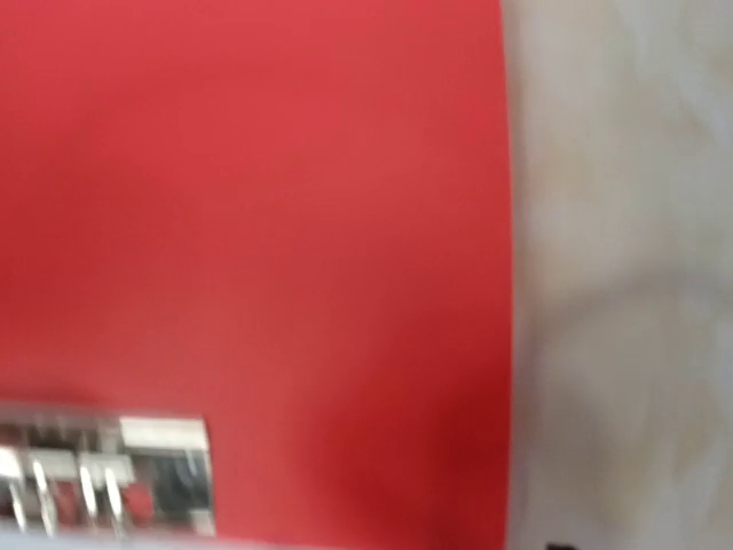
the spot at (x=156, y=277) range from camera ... 14.0 cm
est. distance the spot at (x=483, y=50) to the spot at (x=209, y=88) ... 6.9 cm
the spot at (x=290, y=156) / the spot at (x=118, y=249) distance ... 5.0 cm
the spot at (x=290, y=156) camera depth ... 13.8 cm
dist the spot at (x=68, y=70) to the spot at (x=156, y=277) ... 6.5 cm
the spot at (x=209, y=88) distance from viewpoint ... 14.2 cm
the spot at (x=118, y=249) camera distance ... 14.1 cm
